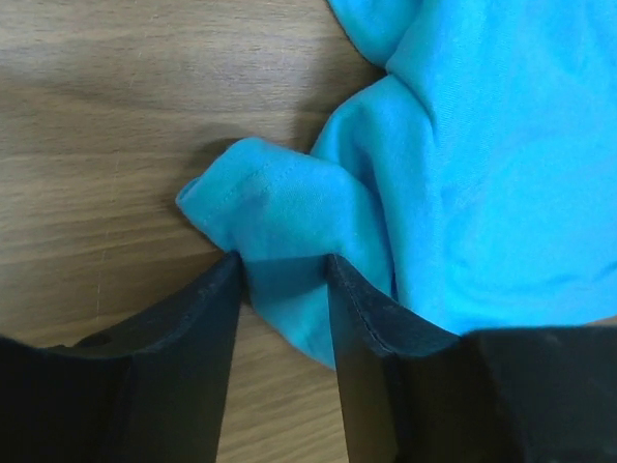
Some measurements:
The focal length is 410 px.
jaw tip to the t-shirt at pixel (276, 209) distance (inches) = 1
